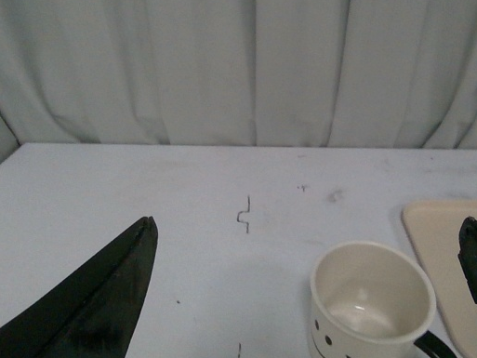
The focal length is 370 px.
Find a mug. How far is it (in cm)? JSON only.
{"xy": [369, 309], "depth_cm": 36.1}
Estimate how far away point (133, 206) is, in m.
0.490
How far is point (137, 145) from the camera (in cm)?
61.8
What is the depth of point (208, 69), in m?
0.519
